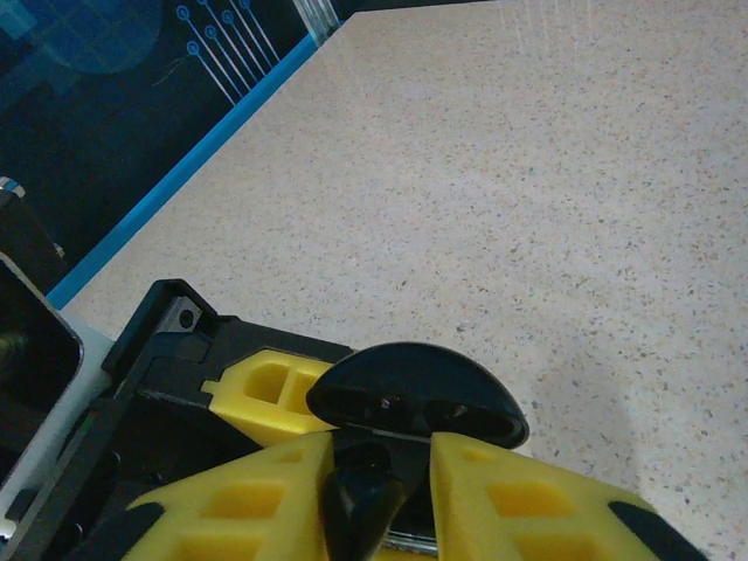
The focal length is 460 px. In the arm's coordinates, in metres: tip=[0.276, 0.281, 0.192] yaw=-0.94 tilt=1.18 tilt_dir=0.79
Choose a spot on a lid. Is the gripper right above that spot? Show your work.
Lid: pixel (416, 390)
Spot straight below the gripper: (393, 464)
Error right in the picture ≈ 0.010 m
Error up in the picture ≈ 0.010 m
Picture right, in the arm's axes = (cos(yaw), sin(yaw)) = (cos(-0.94), sin(-0.94)) = (0.590, -0.808)
Picture up, in the arm's axes = (-sin(yaw), cos(yaw)) = (0.808, 0.590)
Move = error right × picture right + error up × picture up = 0.010 × (0.590, -0.808) + 0.010 × (0.808, 0.590) = (0.014, -0.002) m
New position = tip + move = (0.276, 0.281) + (0.014, -0.002) = (0.290, 0.279) m
Distance to move = √(0.014² + (-0.002)²) = 0.014 m
Lined up (within 0.02 m)? 0.014 < 0.02, so yes
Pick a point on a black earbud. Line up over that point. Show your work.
Black earbud: pixel (362, 503)
Spot straight below the gripper: (393, 464)
Error right in the picture ≈ 0.003 m
Error up in the picture ≈ -0.013 m
Picture right, in the arm's axes = (cos(yaw), sin(yaw)) = (cos(-0.94), sin(-0.94)) = (0.590, -0.808)
Picture up, in the arm's axes = (-sin(yaw), cos(yaw)) = (0.808, 0.590)
Move = error right × picture right + error up × picture up = 0.003 × (0.590, -0.808) + (-0.013) × (0.808, 0.590) = (-0.009, -0.010) m
New position = tip + move = (0.276, 0.281) + (-0.009, -0.010) = (0.267, 0.271) m
Distance to move = √((-0.009)² + (-0.010)²) = 0.013 m
Lined up before moving (within 0.02 m)? 0.013 < 0.02, so yes
